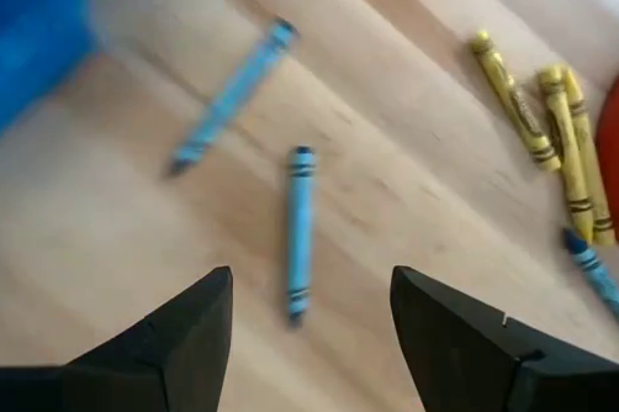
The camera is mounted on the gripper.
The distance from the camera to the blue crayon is 7.9 inches.
